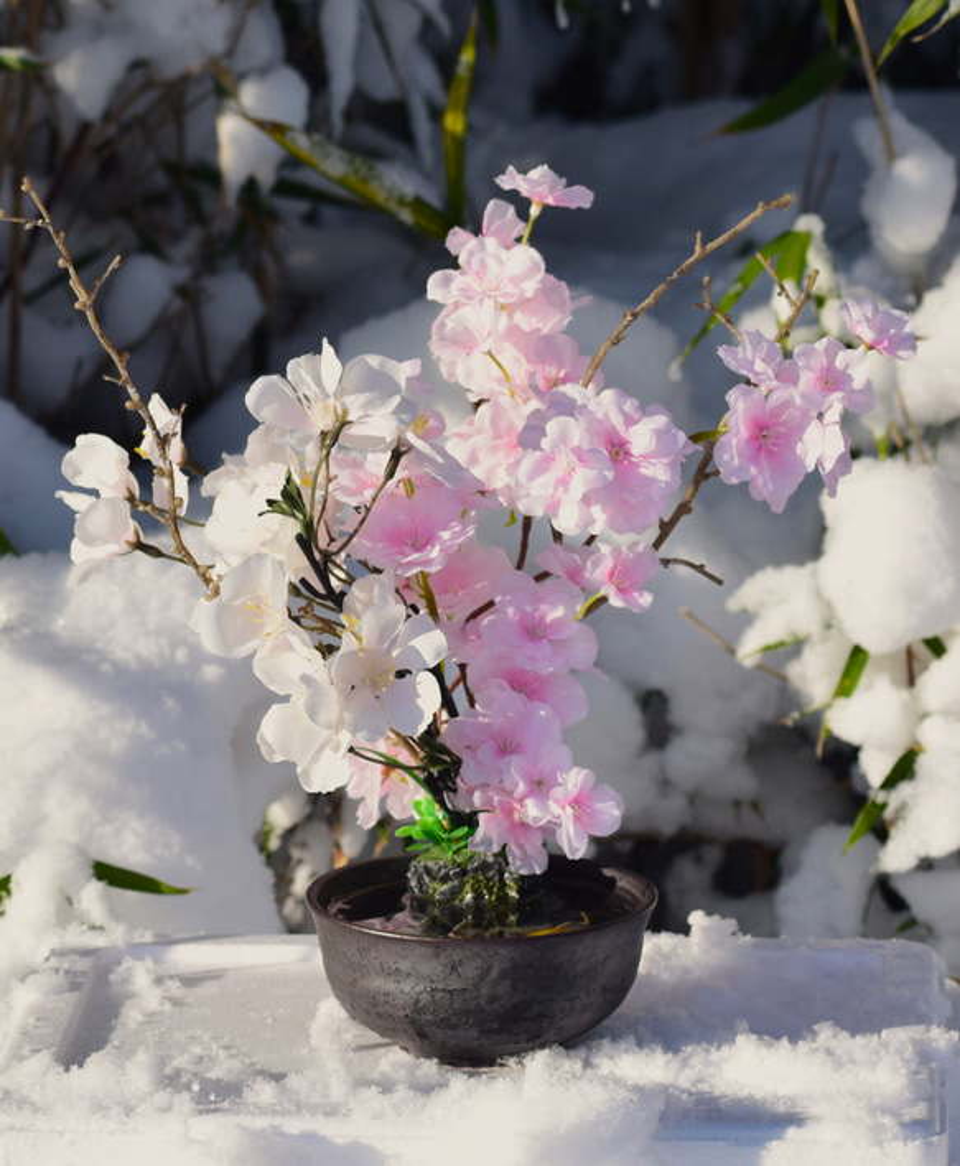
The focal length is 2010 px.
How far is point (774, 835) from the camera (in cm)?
135.0
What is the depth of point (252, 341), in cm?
152.5
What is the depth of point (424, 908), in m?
0.828
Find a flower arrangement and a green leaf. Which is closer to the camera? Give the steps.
Flower arrangement: at (419, 509), depth ≈ 77.1 cm
Green leaf: at (458, 122), depth ≈ 121.1 cm
Depths: 77.1 < 121.1
Answer: flower arrangement
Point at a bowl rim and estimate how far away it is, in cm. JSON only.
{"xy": [460, 941], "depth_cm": 78.0}
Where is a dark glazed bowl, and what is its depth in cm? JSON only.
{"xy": [478, 969], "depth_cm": 78.2}
